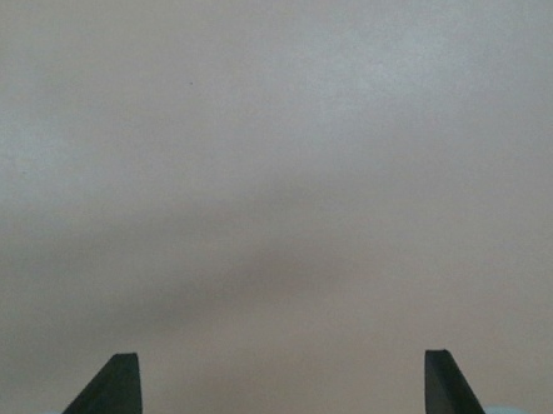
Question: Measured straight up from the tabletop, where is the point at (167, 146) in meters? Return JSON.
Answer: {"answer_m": 0.000}

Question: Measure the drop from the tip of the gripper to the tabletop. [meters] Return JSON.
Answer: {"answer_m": 0.458}

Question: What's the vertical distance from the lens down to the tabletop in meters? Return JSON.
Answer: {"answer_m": 0.613}

